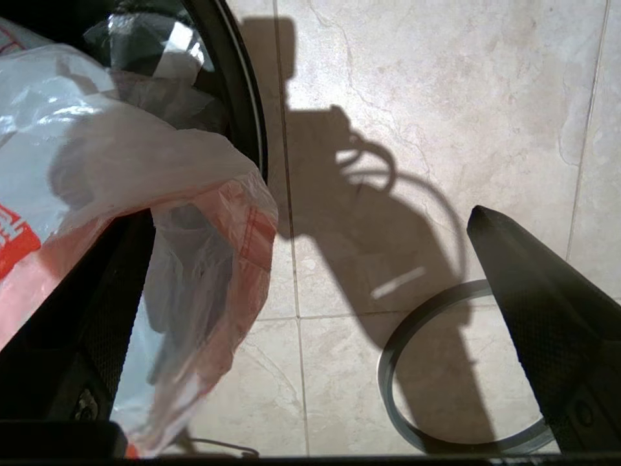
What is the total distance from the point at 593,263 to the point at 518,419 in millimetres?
221

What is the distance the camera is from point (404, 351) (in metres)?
0.51

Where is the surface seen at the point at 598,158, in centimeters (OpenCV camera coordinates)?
(29.2, -7.6, 44.5)

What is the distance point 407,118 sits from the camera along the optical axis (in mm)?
422

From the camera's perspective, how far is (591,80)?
16.51 inches

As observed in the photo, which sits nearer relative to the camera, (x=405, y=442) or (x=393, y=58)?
(x=393, y=58)

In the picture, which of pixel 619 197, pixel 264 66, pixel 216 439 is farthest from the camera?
pixel 216 439

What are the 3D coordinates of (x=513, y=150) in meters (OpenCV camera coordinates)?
(0.205, -0.084, 0.438)

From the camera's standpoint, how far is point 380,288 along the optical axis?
482 millimetres

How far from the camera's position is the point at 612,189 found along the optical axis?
456 millimetres

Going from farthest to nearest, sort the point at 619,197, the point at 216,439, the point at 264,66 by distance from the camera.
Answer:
1. the point at 216,439
2. the point at 619,197
3. the point at 264,66

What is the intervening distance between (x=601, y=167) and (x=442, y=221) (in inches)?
6.58

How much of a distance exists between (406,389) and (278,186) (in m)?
0.30

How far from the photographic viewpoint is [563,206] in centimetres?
46.0

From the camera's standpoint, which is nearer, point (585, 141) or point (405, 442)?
point (585, 141)

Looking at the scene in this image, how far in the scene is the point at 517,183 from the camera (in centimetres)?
44.9

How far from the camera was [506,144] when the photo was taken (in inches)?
17.13

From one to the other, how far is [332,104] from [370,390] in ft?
1.14

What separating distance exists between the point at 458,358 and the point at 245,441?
295 millimetres

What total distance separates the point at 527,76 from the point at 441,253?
0.19m

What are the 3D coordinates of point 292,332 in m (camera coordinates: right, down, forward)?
(-0.022, 0.118, 0.496)

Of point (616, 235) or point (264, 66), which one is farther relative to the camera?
point (616, 235)

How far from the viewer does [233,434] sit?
0.54m
